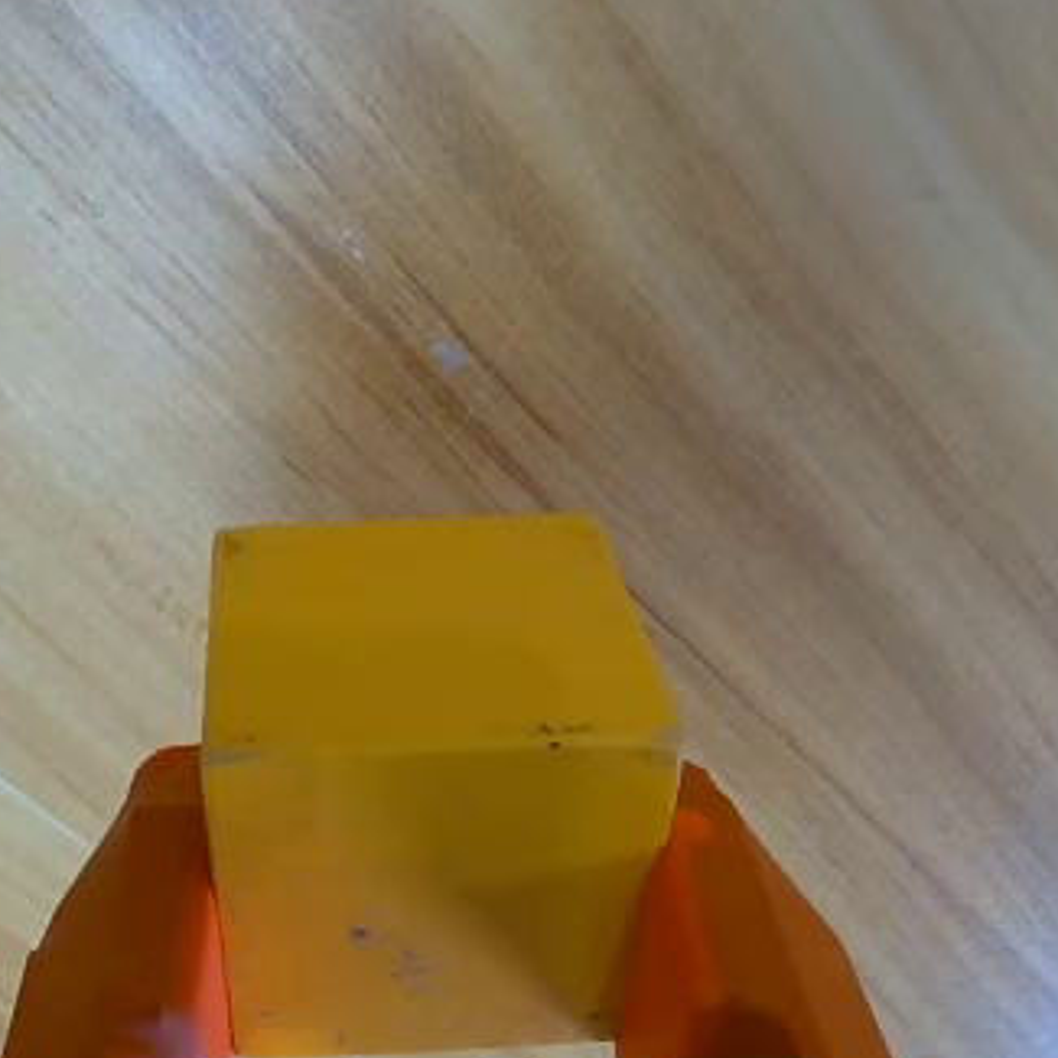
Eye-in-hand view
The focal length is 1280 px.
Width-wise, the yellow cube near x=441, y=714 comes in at 41 millimeters.
